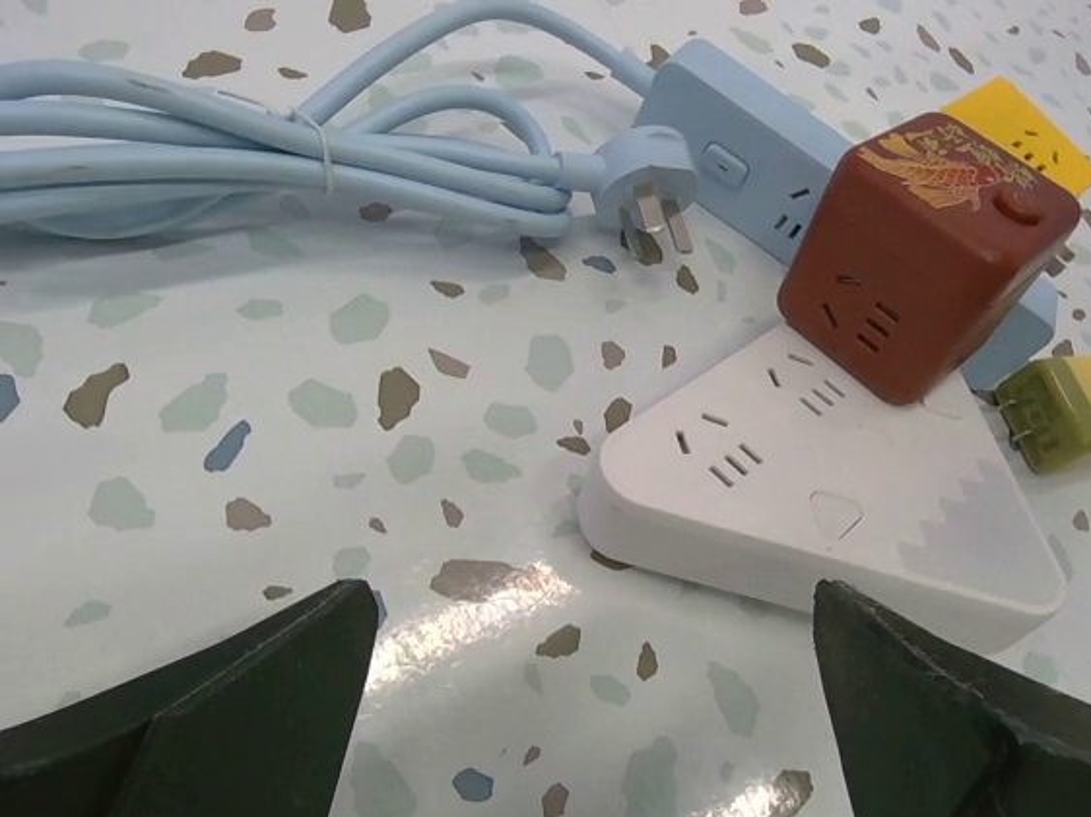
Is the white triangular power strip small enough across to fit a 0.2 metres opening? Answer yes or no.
yes
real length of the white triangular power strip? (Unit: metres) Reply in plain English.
Probably 0.123 metres.
